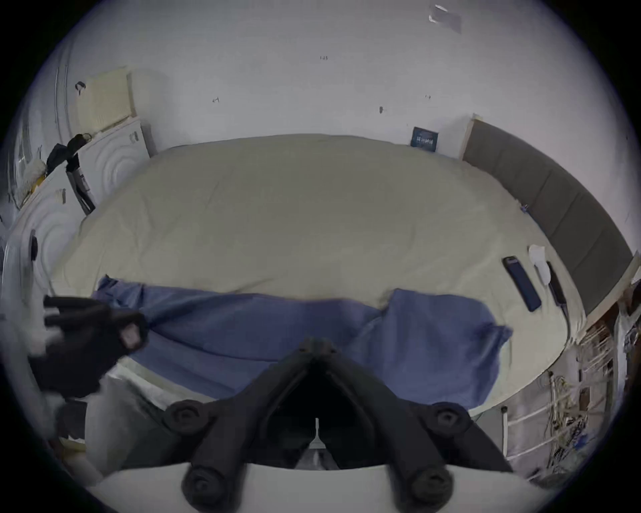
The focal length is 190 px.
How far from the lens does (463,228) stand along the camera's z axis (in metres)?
0.372

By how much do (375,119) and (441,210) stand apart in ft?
2.698

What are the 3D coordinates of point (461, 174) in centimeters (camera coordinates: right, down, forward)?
(61.8, -36.1, 63.2)

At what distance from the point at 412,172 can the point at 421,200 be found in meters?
0.212

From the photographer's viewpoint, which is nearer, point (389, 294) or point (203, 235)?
point (389, 294)

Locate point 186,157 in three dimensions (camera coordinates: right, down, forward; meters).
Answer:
(-0.651, -0.481, 0.689)

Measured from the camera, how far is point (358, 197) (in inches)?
16.62

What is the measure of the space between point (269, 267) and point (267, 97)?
42.38 inches

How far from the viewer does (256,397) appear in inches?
2.14

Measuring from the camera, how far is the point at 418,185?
499 millimetres

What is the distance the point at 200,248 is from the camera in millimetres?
294

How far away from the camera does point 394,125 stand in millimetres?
894

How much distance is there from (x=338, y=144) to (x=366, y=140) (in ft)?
0.827

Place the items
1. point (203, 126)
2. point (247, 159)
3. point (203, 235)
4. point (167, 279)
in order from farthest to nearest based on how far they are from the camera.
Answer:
1. point (203, 126)
2. point (247, 159)
3. point (203, 235)
4. point (167, 279)

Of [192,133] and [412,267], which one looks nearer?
[412,267]

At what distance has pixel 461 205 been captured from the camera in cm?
43.9

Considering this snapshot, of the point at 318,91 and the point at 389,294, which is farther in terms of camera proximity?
the point at 318,91

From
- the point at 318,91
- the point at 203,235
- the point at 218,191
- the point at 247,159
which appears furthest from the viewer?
the point at 318,91

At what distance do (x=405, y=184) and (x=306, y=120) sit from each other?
0.773 metres

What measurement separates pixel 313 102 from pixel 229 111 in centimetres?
50.9

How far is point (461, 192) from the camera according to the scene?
1.650 feet

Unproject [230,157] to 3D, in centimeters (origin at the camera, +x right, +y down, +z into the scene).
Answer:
(-34.8, -38.1, 61.4)

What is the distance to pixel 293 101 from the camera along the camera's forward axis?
32.31 inches
